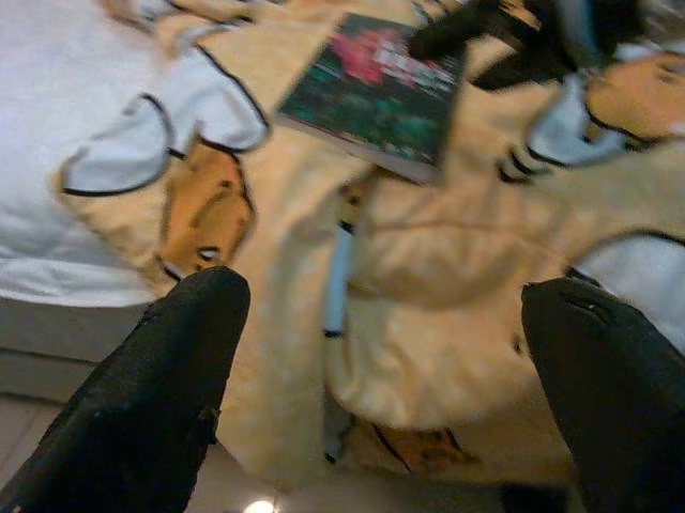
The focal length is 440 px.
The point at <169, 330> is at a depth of 7.1 centimeters.
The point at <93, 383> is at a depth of 6.1 centimeters.
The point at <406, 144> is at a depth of 35.6 centimeters.
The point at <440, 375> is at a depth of 35.5 centimeters.
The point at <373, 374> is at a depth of 36.0 centimeters.
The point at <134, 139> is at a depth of 41.2 centimeters.
